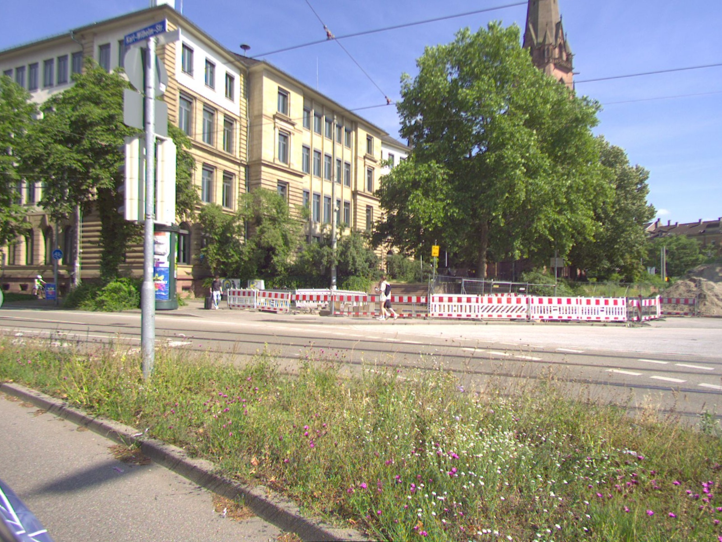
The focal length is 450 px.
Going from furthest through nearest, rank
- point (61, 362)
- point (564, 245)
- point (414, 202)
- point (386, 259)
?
point (386, 259) → point (564, 245) → point (414, 202) → point (61, 362)

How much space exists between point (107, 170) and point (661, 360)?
2230 cm

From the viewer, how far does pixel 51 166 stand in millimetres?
20595

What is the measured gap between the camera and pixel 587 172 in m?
33.3

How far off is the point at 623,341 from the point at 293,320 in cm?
1156

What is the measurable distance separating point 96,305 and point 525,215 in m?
30.5

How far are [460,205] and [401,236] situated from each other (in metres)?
4.66

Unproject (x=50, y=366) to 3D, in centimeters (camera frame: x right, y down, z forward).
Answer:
(-463, 139, 668)

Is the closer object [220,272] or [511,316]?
[511,316]

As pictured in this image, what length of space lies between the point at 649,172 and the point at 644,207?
493 cm

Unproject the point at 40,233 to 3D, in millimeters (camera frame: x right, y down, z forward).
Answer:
(-25103, -2842, 35079)

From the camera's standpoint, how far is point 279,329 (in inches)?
599

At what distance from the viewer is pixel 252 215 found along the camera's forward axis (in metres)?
32.0

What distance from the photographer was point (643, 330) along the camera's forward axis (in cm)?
1668

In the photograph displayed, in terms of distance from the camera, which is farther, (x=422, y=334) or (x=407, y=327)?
(x=407, y=327)

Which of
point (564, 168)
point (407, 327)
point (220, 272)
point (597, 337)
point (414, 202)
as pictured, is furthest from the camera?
point (564, 168)

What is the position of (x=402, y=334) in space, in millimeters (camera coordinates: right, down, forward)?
(1275, 1910, 13909)

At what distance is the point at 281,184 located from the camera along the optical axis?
40.5m

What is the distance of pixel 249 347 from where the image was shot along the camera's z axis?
34.0ft

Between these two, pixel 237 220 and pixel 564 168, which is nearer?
pixel 237 220

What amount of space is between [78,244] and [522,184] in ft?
102

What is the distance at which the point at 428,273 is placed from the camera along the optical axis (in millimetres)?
58095

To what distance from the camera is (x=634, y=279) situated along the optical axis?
68823 mm
